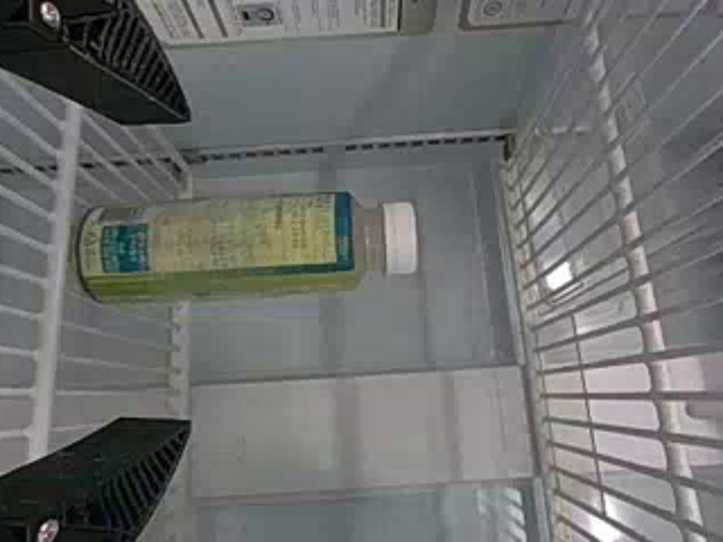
Point (462, 366) — depth? No need to be exact. Answer: 40 cm or so.
Can you tell how far point (538, 98) is from the camera? No need to be exact. Answer: Point (538, 98) sits about 34 cm away.
Give me the depth of point (703, 80). No need to be exact. Answer: Its depth is about 35 cm.
